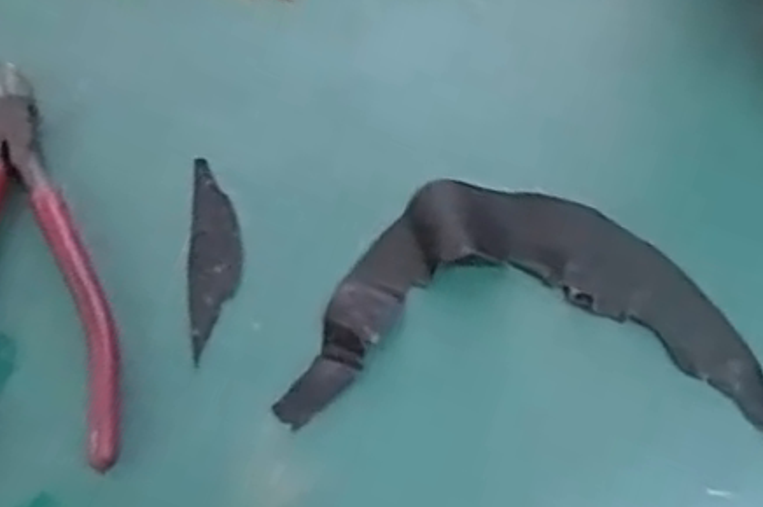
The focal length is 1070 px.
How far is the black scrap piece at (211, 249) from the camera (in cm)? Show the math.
Opposite edges: (207, 161), (194, 362)
Real size: about 7.1 cm
Apparent size = sqrt((207 - 194)^2 + (362 - 161)^2) = 201 px
Distance = focal length * real size / apparent size = 1070 * 7.1 / 201 = 37.8 cm
